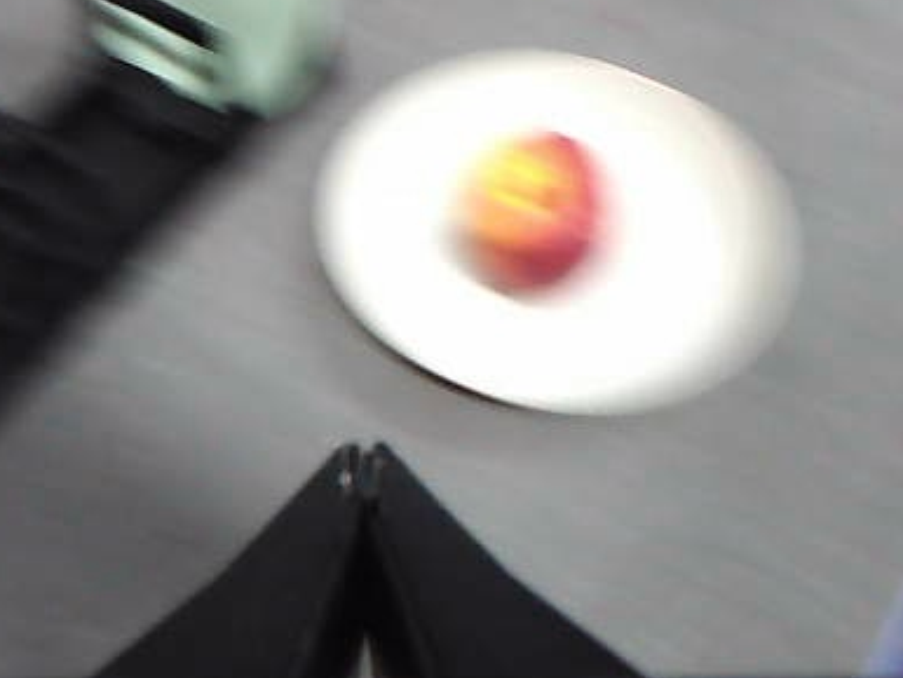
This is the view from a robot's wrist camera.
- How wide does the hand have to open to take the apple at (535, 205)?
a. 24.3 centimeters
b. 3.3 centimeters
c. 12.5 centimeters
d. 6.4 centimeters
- d
